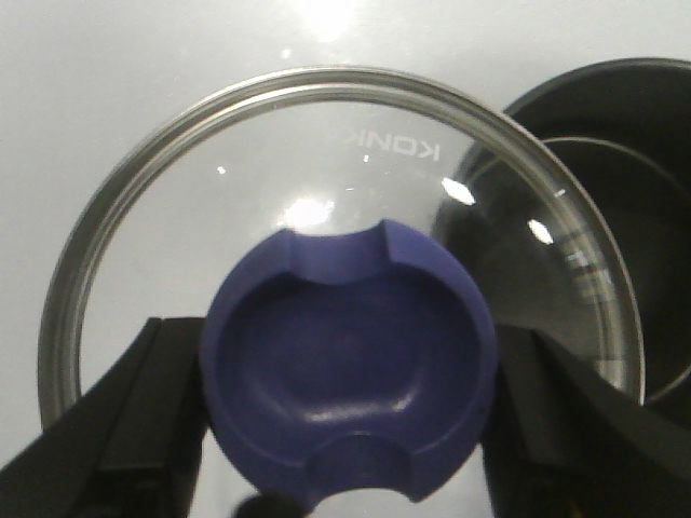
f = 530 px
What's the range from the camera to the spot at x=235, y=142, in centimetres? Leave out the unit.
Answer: 19.0
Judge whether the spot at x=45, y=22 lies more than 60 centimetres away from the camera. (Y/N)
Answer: N.
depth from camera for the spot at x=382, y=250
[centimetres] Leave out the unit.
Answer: 8.9
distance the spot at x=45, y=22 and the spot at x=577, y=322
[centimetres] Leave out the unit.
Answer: 32.9
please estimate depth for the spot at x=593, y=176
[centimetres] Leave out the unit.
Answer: 29.0
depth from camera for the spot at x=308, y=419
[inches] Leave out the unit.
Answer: 3.7
